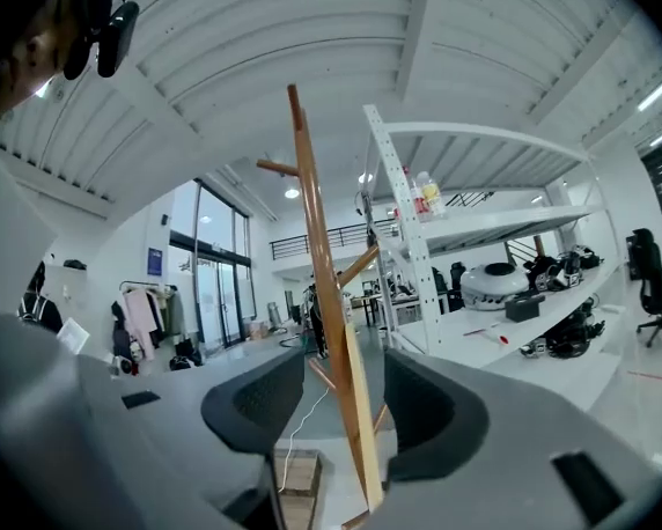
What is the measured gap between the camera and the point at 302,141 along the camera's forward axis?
12.14 inches

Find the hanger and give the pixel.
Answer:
(362,431)

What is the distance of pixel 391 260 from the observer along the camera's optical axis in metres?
1.02

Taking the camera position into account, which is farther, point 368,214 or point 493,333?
point 368,214

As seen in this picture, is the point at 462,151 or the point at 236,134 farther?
the point at 236,134

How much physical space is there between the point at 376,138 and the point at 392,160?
0.12 meters

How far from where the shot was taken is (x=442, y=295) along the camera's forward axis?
1.99 meters

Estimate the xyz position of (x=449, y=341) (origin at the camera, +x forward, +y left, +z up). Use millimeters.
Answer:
(580, -470, -312)

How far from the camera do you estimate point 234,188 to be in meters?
4.53

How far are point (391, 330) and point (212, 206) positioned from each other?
5.15 metres

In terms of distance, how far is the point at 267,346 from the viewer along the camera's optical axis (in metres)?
3.84

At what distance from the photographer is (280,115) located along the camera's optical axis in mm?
1125

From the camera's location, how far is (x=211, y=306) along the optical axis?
12.328 feet

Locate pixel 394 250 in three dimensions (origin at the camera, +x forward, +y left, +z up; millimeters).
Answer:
(729, -275, 63)

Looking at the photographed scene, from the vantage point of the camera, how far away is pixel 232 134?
119.0cm

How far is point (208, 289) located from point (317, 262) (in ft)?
15.15

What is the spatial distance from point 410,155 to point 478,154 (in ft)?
1.43

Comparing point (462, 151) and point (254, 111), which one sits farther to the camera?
point (254, 111)
